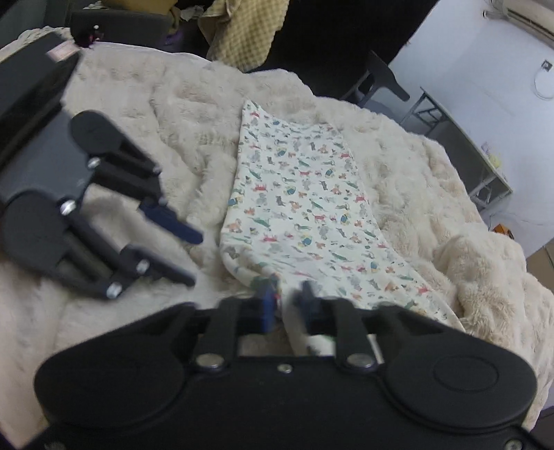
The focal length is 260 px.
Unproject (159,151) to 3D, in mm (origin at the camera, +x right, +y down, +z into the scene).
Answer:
(-189, -118, 342)

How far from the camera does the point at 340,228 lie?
1.287 ft

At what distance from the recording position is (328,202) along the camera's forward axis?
43.2 cm

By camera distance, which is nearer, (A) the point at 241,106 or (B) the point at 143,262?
(B) the point at 143,262

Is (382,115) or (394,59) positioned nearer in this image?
(382,115)

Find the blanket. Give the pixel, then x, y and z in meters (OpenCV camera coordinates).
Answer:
(173, 114), at (-0.189, -0.194, 0.374)

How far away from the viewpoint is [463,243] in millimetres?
384

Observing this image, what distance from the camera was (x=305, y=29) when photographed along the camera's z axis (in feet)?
4.26

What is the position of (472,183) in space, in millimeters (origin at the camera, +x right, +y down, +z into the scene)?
(1220, -303, 1337)

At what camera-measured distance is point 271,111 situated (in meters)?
0.56

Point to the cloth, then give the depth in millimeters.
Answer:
[305, 194], 428 millimeters

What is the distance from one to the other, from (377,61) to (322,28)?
1.695 feet

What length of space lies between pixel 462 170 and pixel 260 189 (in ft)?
5.71

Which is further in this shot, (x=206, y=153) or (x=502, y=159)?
(x=502, y=159)

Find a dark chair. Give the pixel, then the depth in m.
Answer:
[377, 80], 1.193 m

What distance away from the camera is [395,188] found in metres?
0.56

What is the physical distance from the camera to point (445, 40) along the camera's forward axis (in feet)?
4.88

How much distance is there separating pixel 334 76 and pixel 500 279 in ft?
5.75

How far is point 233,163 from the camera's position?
39.4cm

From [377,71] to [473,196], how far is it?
0.96m
